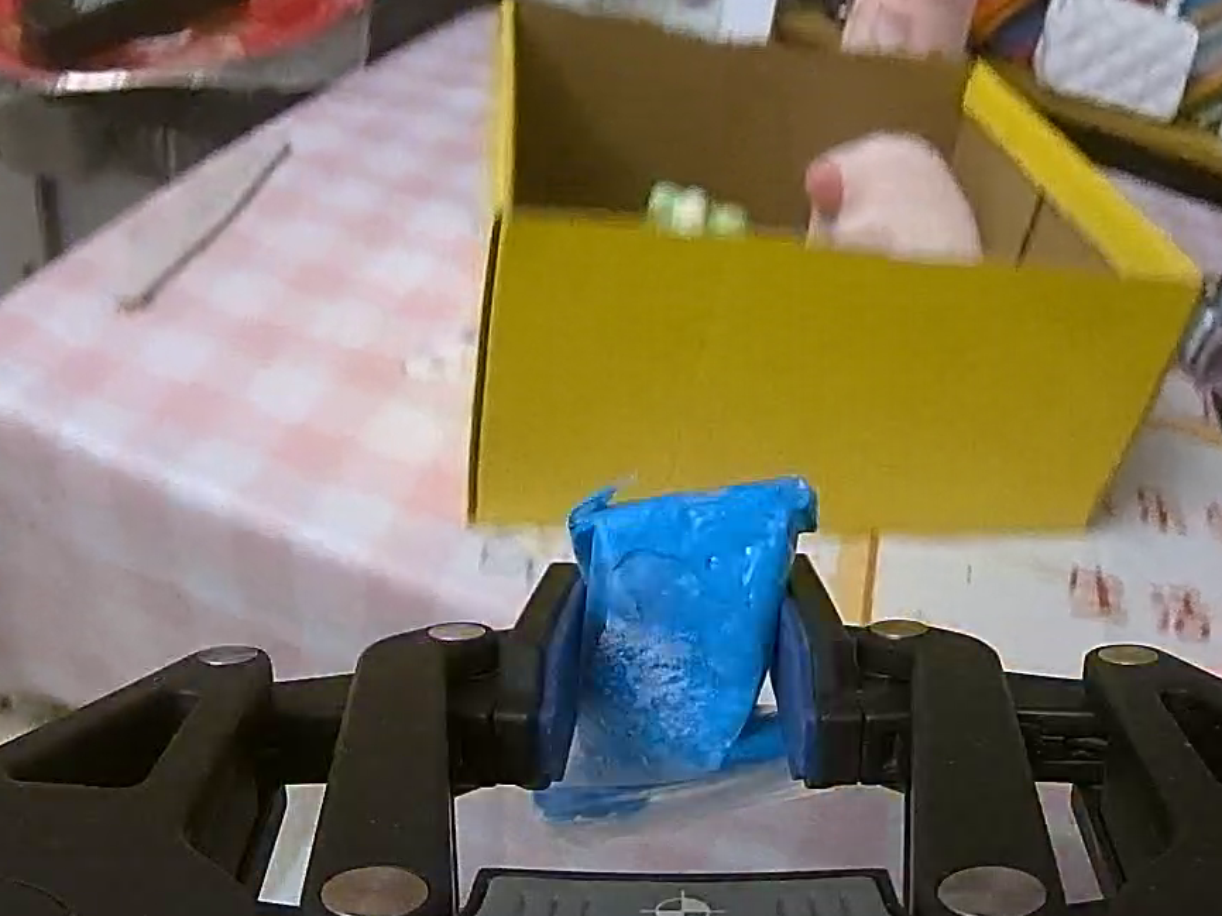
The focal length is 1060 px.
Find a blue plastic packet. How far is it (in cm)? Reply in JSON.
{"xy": [680, 576], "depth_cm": 12.8}
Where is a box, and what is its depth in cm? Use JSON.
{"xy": [985, 398], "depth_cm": 34.9}
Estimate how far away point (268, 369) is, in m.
0.396
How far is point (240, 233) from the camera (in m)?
0.474
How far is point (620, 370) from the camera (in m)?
0.319
